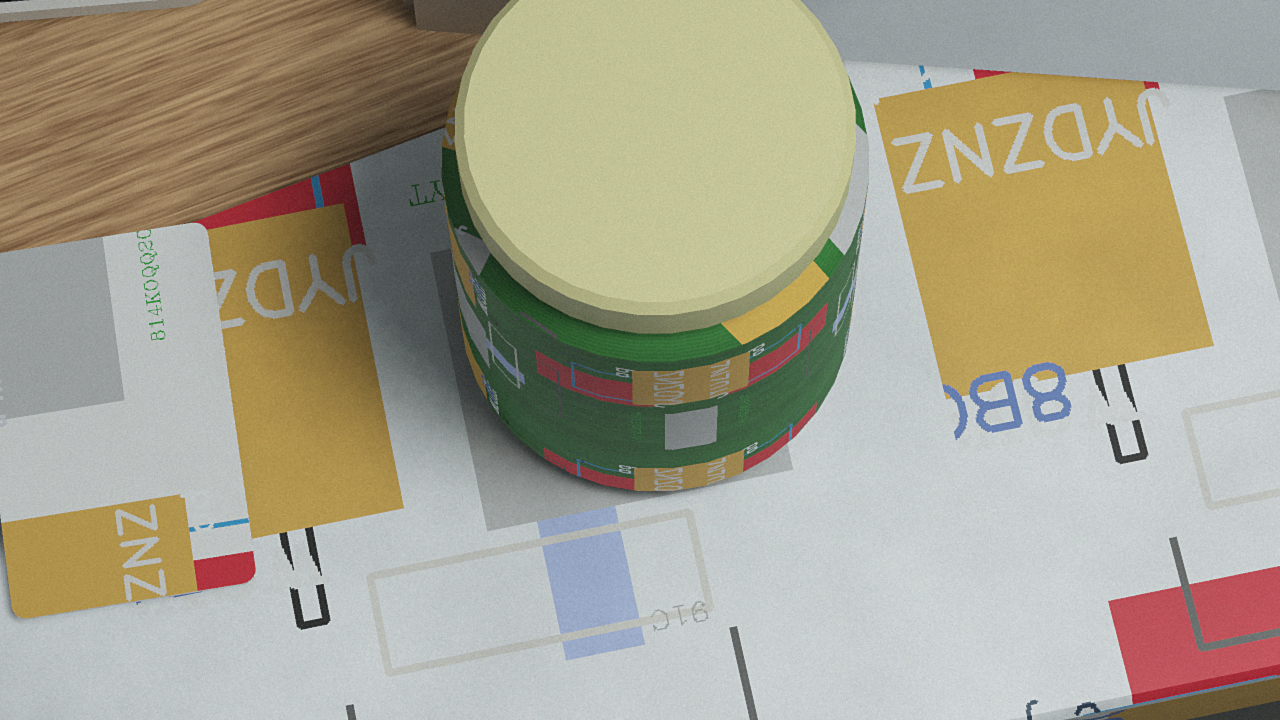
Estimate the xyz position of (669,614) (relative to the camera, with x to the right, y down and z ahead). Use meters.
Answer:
(0.006, 0.056, 0.936)

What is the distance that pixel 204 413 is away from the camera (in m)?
0.950

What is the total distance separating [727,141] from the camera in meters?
0.850

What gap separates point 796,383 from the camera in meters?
0.906

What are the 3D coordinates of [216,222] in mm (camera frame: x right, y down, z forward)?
(-96, -31, 967)

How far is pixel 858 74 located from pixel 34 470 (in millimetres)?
208

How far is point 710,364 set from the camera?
33.94 inches

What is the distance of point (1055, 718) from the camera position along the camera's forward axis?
3.050 ft

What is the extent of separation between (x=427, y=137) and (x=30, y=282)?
0.314 feet

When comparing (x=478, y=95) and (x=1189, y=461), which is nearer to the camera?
(x=478, y=95)

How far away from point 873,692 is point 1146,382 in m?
0.095

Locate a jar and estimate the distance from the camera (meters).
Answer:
(655,230), 0.844 meters

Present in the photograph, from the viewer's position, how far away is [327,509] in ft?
3.099

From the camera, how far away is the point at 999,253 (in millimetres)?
963

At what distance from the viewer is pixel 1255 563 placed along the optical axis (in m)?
0.939

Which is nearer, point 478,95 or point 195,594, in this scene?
point 478,95

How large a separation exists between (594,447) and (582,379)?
1.71 inches
